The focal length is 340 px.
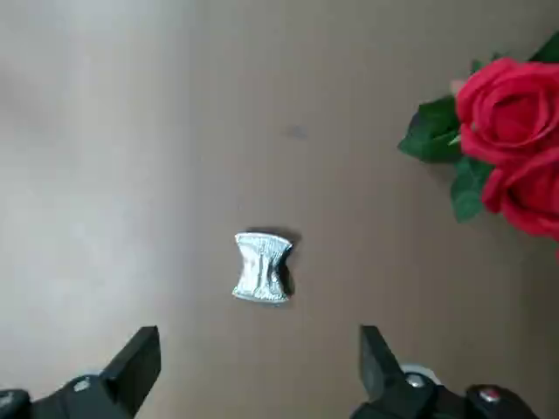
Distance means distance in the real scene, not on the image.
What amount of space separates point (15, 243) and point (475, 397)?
0.735 meters

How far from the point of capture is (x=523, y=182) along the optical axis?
0.201 m

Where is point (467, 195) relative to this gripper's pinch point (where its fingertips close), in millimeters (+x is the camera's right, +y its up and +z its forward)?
(166, 67, 127)

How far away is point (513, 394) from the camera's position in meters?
0.090

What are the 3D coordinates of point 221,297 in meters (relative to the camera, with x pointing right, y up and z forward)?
(-0.104, -0.152, 0.595)

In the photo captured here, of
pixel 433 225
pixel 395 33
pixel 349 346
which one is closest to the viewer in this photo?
pixel 395 33

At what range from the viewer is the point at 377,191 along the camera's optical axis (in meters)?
0.555

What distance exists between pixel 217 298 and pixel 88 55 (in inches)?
18.11

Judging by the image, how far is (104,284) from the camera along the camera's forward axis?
0.602m

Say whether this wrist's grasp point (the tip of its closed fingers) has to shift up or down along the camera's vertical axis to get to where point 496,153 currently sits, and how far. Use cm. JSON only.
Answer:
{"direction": "up", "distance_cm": 8.8}

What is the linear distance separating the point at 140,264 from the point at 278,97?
14.62 inches

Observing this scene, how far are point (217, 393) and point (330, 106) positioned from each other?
1.790 ft

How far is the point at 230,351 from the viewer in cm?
60.8

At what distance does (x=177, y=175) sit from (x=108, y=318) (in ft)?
0.966

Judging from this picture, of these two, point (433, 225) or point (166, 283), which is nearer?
point (433, 225)

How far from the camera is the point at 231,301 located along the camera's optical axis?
0.595 metres

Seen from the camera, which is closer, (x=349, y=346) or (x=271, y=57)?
(x=271, y=57)

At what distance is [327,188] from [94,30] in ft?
1.497

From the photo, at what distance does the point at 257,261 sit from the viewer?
0.570m

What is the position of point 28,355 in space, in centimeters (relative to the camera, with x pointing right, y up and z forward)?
(-47.2, -27.1, 62.9)

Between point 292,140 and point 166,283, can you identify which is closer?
point 292,140

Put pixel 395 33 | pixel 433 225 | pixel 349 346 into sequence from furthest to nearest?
pixel 349 346
pixel 433 225
pixel 395 33

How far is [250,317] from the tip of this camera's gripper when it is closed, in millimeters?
464

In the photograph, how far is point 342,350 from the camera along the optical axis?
597mm

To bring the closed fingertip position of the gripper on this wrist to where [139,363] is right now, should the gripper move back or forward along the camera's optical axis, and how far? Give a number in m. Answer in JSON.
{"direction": "back", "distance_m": 0.038}

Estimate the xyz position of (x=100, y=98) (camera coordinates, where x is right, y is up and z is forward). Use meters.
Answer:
(-0.300, 0.187, 0.557)

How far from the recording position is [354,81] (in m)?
0.530
